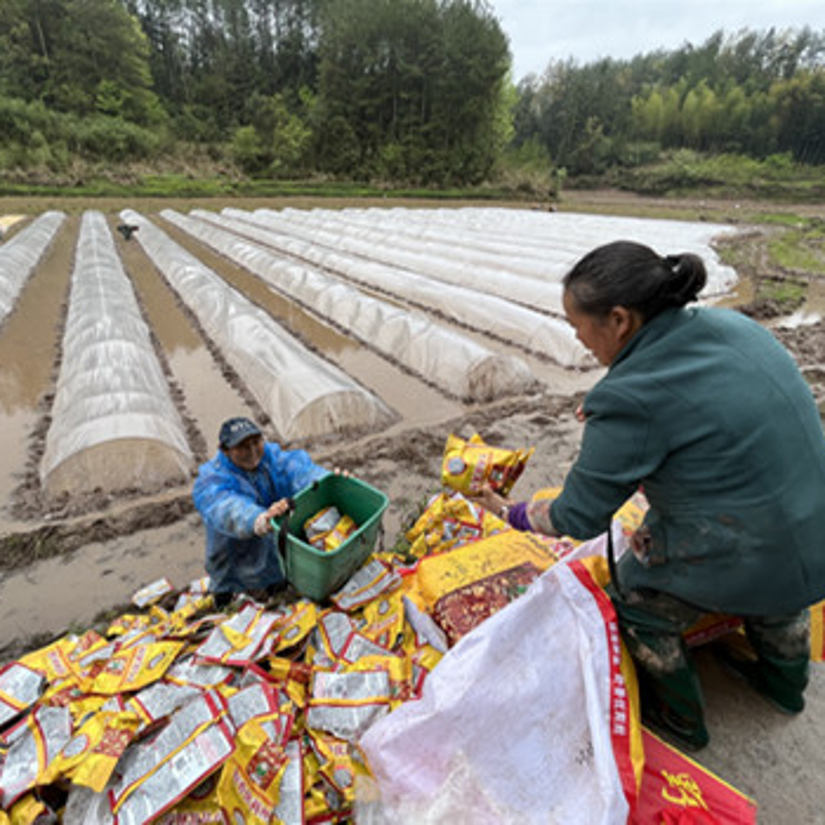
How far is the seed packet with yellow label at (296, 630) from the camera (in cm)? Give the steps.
Endpoints: (312, 602), (277, 653)
Real span ~ 33.2 cm
Apparent span = sqrt((312 - 277)**2 + (653 - 602)**2) = 62 px
Focal length ~ 440 px
Depth = focal length * real span / apparent span = 440 * 33.2 / 62 = 235.6 cm
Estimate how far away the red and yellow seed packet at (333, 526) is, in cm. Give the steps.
Endpoints: (312, 546), (346, 514)
Real span ~ 27.3 cm
Apparent span = sqrt((346 - 312)**2 + (546 - 514)**2) = 47 px
Depth = focal length * real span / apparent span = 440 * 27.3 / 47 = 255.6 cm
